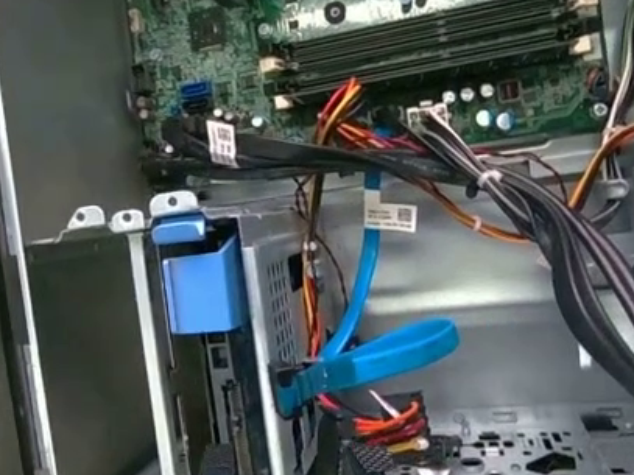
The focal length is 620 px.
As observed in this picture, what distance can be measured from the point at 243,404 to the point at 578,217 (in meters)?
0.146

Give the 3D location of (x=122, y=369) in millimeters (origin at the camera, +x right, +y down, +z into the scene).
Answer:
(-96, 65, 297)

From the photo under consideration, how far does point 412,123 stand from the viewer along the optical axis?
299 millimetres

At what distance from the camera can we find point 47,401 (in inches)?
8.22

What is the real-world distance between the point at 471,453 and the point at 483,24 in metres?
0.209

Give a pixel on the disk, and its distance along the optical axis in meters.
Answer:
(221, 391), 0.210 meters

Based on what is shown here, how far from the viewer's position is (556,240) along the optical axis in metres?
0.238

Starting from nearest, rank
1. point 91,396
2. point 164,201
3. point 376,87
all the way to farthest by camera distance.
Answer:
1. point 164,201
2. point 91,396
3. point 376,87

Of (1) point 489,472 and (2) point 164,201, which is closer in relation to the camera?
(2) point 164,201

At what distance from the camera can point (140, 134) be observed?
34.8 centimetres

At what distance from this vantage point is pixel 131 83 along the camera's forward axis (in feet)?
1.131

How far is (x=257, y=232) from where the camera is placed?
230mm

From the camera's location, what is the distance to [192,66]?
0.345 metres

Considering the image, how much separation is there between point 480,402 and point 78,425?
0.212 metres

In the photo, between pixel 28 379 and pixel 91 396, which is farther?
pixel 91 396

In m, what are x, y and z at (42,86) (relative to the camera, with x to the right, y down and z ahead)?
(-0.111, -0.062, 0.240)

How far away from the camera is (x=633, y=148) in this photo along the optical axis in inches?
10.78

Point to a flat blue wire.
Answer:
(373, 352)

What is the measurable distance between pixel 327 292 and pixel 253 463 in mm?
113
